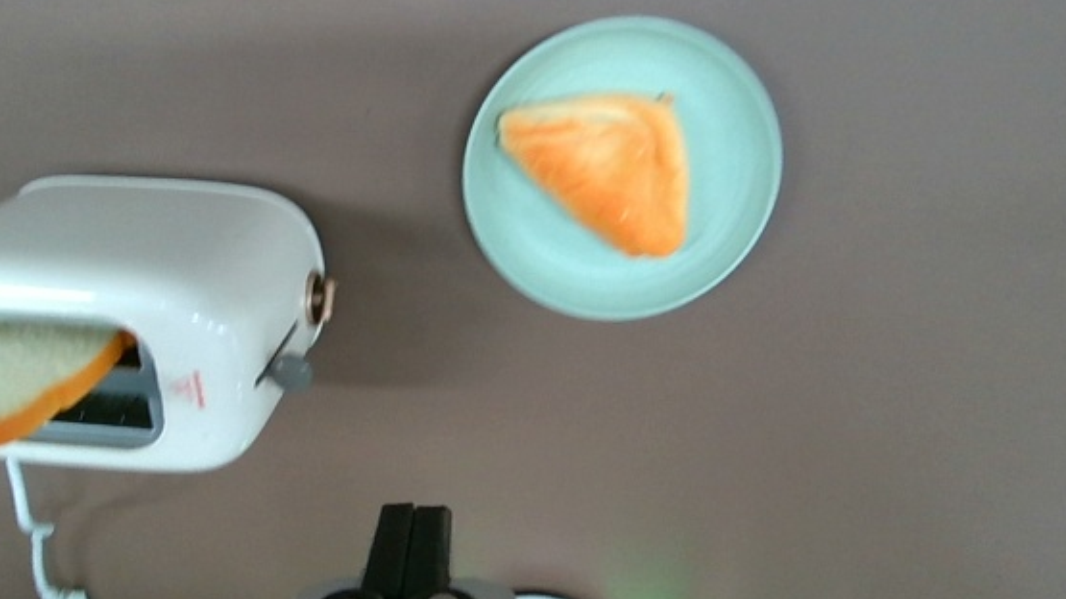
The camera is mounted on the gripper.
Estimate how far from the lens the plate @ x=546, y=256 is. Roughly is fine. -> I'd estimate 52 cm.
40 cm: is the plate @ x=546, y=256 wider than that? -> No.
